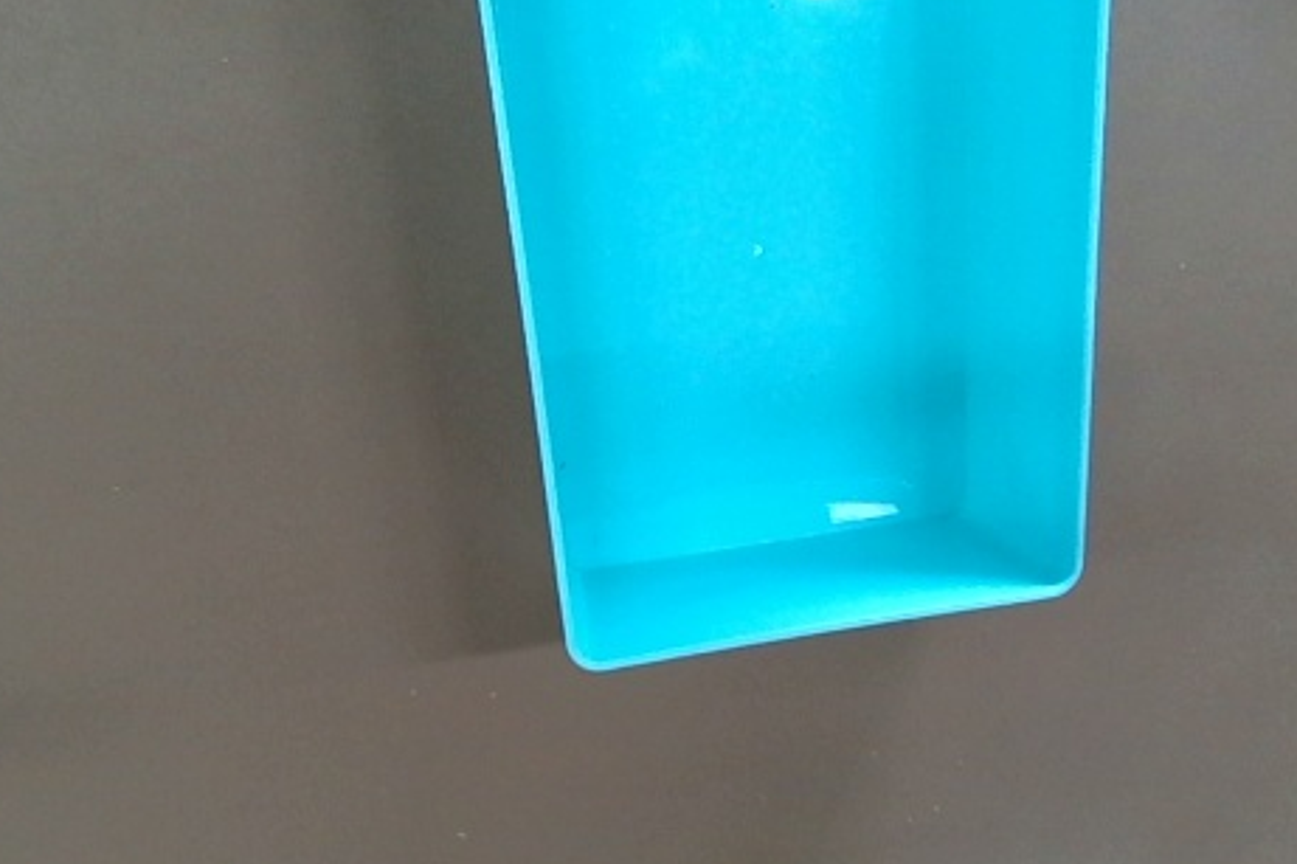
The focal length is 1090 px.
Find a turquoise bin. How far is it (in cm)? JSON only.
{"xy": [803, 125], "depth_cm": 51.4}
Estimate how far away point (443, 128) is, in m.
0.494
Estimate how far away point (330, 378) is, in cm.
52.6
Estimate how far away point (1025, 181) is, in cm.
48.5
